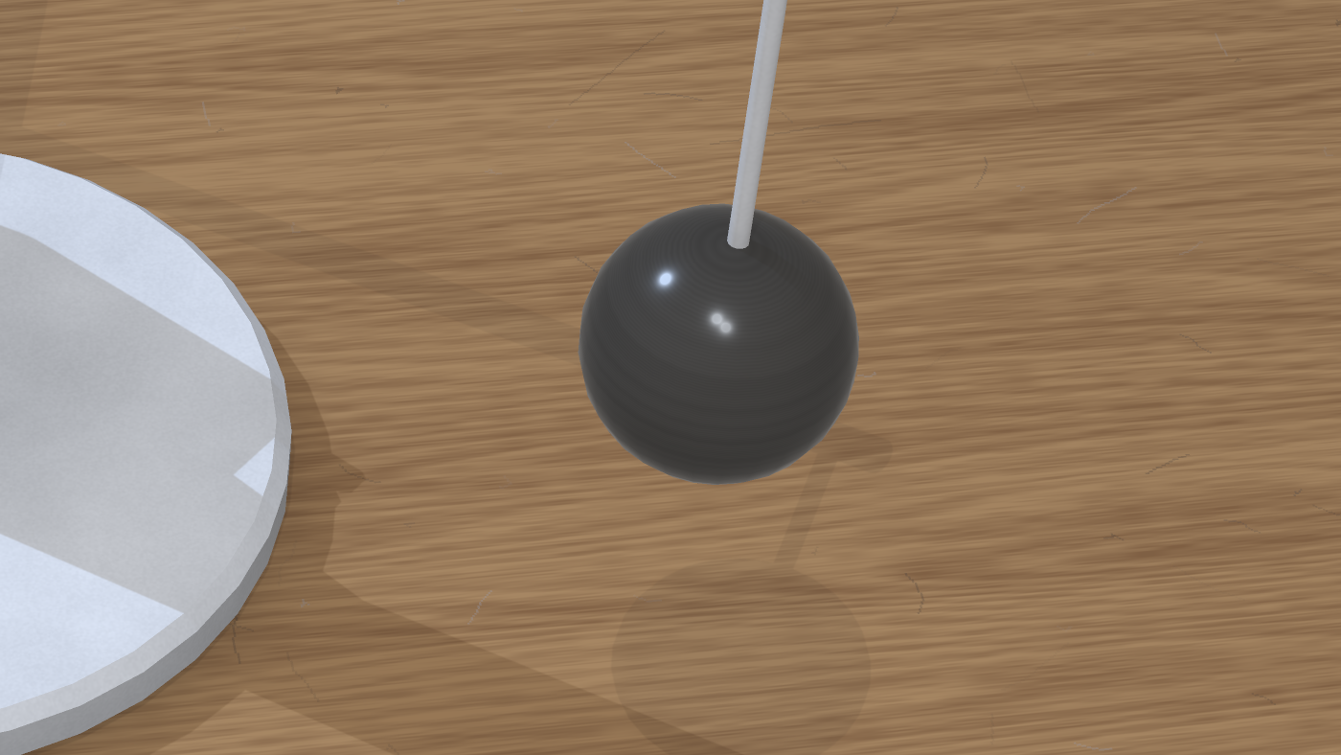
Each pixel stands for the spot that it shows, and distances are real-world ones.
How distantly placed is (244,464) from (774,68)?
235mm

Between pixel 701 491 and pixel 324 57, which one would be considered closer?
pixel 701 491

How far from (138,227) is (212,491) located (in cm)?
7.2

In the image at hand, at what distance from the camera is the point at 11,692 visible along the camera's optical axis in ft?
2.650

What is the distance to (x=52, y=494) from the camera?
0.841 metres

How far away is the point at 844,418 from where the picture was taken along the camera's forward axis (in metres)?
0.894

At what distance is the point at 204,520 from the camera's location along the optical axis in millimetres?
840

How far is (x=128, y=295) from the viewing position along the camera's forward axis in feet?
2.883

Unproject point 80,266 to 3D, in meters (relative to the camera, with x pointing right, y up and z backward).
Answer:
(-0.116, 0.022, -0.883)

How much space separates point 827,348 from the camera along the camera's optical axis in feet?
2.205

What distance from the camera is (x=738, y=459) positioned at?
0.674 meters

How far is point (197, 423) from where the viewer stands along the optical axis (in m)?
0.857

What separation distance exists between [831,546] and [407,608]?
84 millimetres

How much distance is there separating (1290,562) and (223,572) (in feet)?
0.687

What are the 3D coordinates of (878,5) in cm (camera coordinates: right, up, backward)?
(4.5, 8.1, -98.1)

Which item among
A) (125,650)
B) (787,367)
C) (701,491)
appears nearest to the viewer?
(787,367)

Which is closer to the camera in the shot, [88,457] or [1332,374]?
[88,457]
